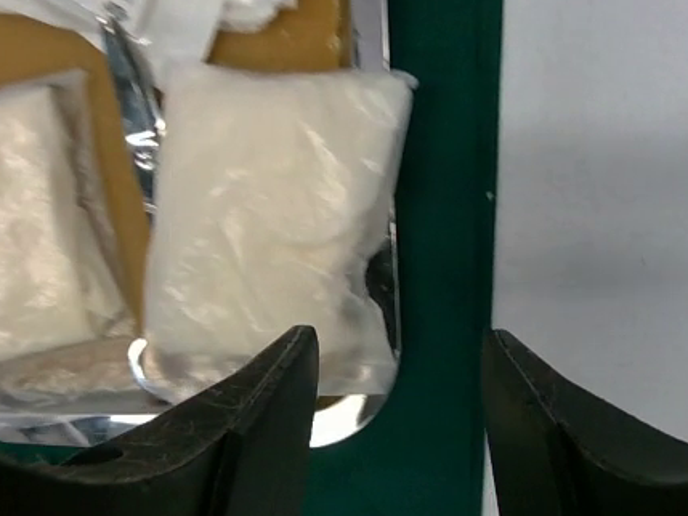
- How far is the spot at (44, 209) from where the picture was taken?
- Maybe 0.234 m.
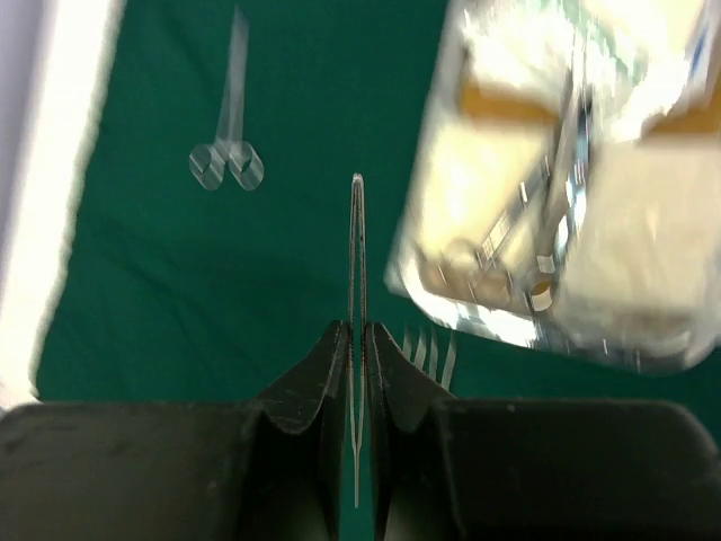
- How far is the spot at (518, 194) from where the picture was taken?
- Maybe 0.282 m.
